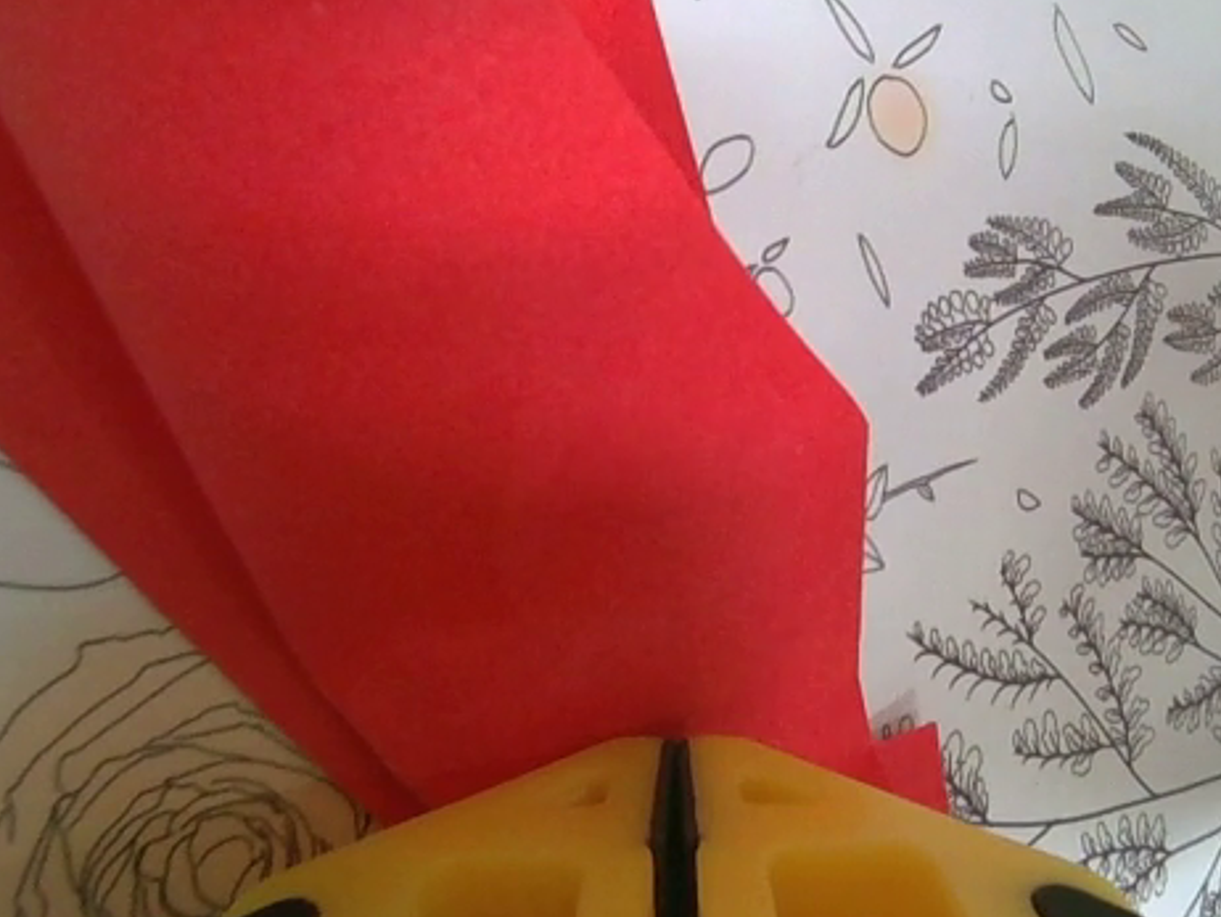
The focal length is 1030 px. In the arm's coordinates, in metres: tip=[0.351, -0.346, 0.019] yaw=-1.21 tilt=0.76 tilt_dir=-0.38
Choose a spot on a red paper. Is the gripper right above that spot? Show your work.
Red paper: pixel (524, 466)
Where the gripper would land: (654, 771)
Error right in the image ≈ -0.016 m
Error up in the image ≈ 0.028 m
Image right, in the arm's axes = (cos(yaw), sin(yaw)) = (cos(-1.21), sin(-1.21)) = (0.353, -0.936)
Image up, in the arm's axes = (-sin(yaw), cos(yaw)) = (0.936, 0.353)
Move = error right * image right + error up * image up = -0.016 * (0.353, -0.936) + 0.028 * (0.936, 0.353) = (0.021, 0.025) m
Goal = tip + move = (0.351, -0.346) + (0.021, 0.025) = (0.372, -0.321) m
Length of the move = sqrt(0.021^2 + 0.025^2) = 0.033 m
Lined up (within 0.02 m)? 0.033 >= 0.02, so no
